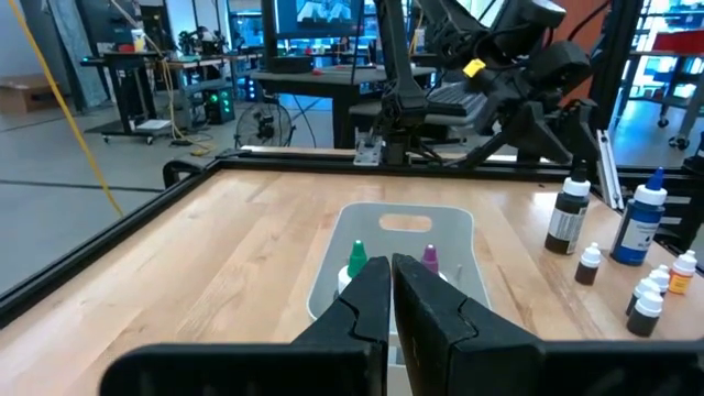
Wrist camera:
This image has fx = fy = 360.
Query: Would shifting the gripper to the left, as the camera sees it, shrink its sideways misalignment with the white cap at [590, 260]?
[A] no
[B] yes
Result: A
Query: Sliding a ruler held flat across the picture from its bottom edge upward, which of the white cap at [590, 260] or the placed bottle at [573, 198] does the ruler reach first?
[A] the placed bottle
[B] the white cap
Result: B
